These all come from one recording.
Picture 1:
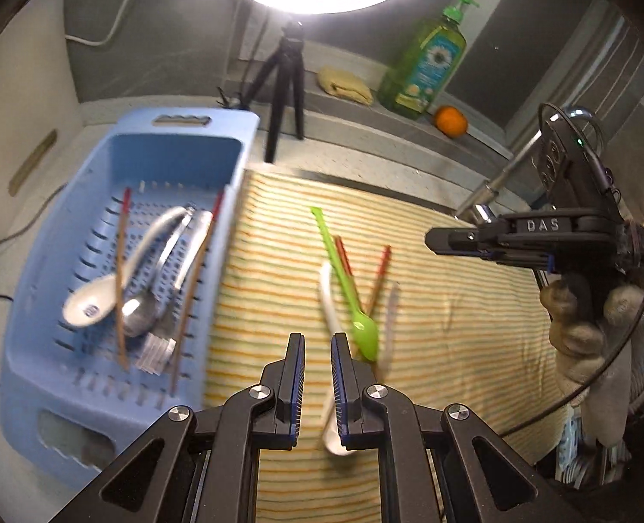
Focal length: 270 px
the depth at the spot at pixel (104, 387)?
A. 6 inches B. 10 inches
A
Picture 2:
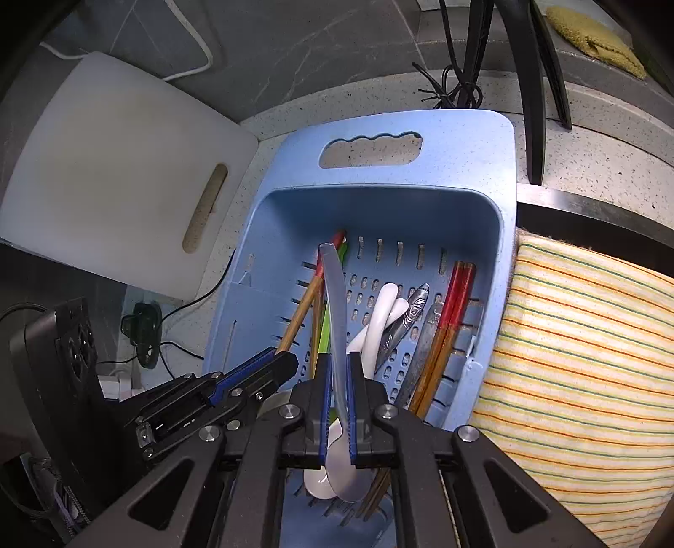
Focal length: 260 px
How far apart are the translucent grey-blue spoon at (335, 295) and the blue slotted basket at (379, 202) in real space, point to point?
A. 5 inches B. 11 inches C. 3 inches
C
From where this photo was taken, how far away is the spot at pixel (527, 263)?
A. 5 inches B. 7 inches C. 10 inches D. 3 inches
A
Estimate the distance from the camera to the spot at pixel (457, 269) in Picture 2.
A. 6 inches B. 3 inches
A
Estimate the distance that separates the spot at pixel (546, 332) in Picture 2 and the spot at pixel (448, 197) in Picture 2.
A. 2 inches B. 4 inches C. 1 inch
B
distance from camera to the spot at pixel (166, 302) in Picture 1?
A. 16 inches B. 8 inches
B
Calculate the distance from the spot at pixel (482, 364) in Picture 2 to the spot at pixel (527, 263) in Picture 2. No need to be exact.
3 inches.
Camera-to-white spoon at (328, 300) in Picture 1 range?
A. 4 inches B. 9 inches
B
